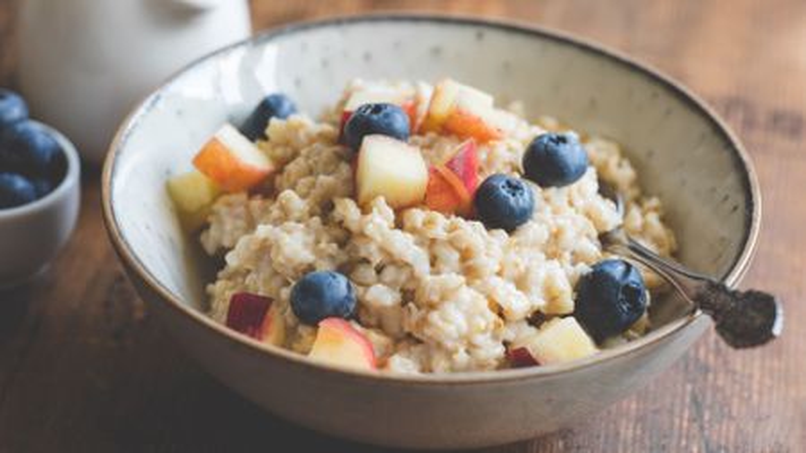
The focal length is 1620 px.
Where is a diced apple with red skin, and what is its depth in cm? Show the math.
Pixel: (233, 162)
Edge pixels: (203, 147), (267, 176)
Span in the image = √((267 − 203)² + (176 − 147)²) = 70 px
Actual span ≈ 1.8 cm
Distance from the camera = focal length × actual span / span in the image = 1620 × 1.8 / 70 = 41.7 cm
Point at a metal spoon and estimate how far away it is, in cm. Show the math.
Pixel: (704, 290)
Edge pixels: (600, 192), (776, 337)
Span in the image = √((776 − 600)² + (337 − 192)²) = 228 px
Actual span ≈ 4.9 cm
Distance from the camera = focal length × actual span / span in the image = 1620 × 4.9 / 228 = 34.8 cm
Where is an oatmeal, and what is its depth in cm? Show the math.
Pixel: (423, 235)
Edge pixels: (180, 210), (674, 249)
Span in the image = √((674 − 180)² + (249 − 210)²) = 496 px
Actual span ≈ 11.5 cm
Distance from the camera = focal length × actual span / span in the image = 1620 × 11.5 / 496 = 37.6 cm
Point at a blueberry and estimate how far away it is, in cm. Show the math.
Pixel: (609, 298)
Edge pixels: (591, 335), (627, 264)
Span in the image = √((627 − 591)² + (335 − 264)²) = 80 px
Actual span ≈ 1.8 cm
Distance from the camera = focal length × actual span / span in the image = 1620 × 1.8 / 80 = 36.5 cm
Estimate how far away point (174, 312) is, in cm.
35.0
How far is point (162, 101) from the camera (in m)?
0.42
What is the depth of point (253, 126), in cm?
43.3
